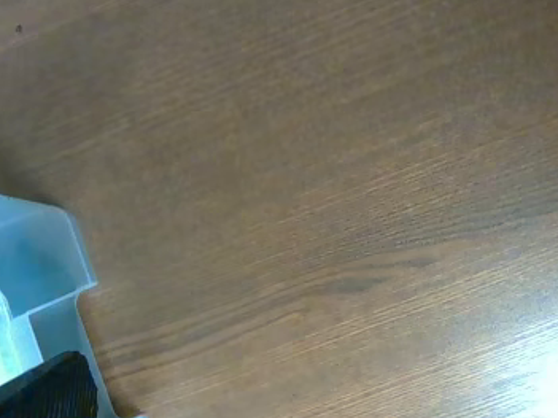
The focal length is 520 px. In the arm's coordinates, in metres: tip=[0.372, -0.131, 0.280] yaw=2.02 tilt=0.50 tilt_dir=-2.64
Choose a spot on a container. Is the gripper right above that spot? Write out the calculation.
Container: pixel (13, 236)
Going straight down, the gripper lands at: (350, 266)
Offset right in the picture ≈ -0.194 m
Offset up in the picture ≈ 0.020 m
Picture right, in the arm's axes = (cos(yaw), sin(yaw)) = (cos(2.02), sin(2.02)) = (-0.434, 0.901)
Picture up, in the arm's axes = (-sin(yaw), cos(yaw)) = (-0.901, -0.434)
Move = offset right * picture right + offset up * picture up = -0.194 * (-0.434, 0.901) + 0.020 * (-0.901, -0.434) = (0.066, -0.183) m
Target = tip + move = (0.372, -0.131) + (0.066, -0.183) = (0.438, -0.314) m
Length of the move = sqrt(0.066^2 + (-0.183)^2) = 0.195 m
Lined up (within 0.02 m)? 0.195 >= 0.02, so no
